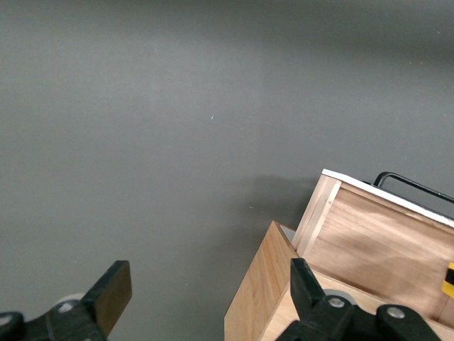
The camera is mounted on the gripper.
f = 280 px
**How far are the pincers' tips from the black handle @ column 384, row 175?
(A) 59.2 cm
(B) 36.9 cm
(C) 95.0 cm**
B

